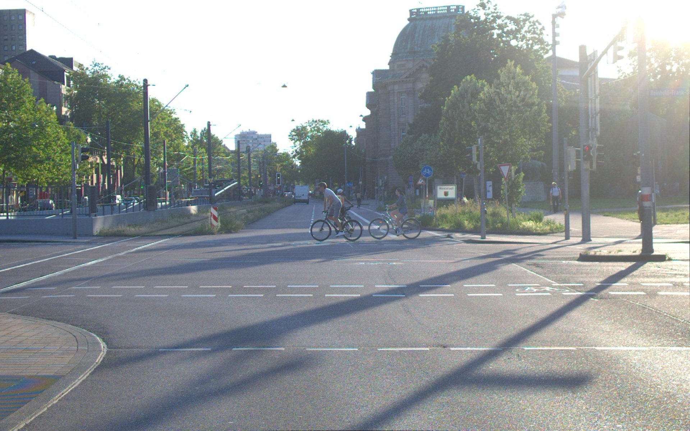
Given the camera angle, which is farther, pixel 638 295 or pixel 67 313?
pixel 638 295

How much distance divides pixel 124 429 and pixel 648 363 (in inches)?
209

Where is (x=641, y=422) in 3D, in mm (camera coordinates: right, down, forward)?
(1996, 1403, 8225)

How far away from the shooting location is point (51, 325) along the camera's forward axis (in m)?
14.2

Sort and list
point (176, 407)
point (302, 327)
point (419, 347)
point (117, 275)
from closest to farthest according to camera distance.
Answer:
1. point (176, 407)
2. point (419, 347)
3. point (302, 327)
4. point (117, 275)

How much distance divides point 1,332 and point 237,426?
20.1ft

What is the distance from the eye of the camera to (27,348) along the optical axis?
11.9 metres

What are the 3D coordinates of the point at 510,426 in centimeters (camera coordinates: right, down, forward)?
(111, 141, 814)

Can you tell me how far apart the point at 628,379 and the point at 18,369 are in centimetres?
516

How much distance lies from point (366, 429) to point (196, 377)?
265 centimetres

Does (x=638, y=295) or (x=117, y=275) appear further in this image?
(x=117, y=275)

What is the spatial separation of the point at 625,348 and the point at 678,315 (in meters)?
3.33

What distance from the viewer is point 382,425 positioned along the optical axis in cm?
820

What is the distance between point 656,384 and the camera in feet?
32.5

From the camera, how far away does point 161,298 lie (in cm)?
1788

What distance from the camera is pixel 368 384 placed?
9.90 metres

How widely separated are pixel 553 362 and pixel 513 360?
0.37 metres

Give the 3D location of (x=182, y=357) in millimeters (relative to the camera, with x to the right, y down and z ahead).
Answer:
(-1497, 1356, 11492)

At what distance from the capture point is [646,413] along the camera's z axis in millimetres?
8651

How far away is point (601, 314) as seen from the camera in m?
15.4

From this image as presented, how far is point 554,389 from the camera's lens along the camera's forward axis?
9.60m

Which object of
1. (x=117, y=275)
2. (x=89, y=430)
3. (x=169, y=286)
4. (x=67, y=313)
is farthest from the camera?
(x=117, y=275)
